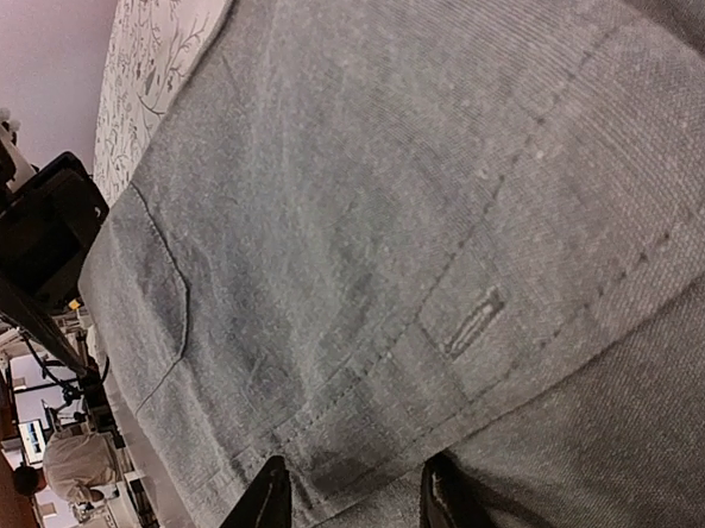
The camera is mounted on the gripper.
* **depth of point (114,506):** 83cm
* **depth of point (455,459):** 8cm
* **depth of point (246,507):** 7cm
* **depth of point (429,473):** 8cm
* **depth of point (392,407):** 9cm
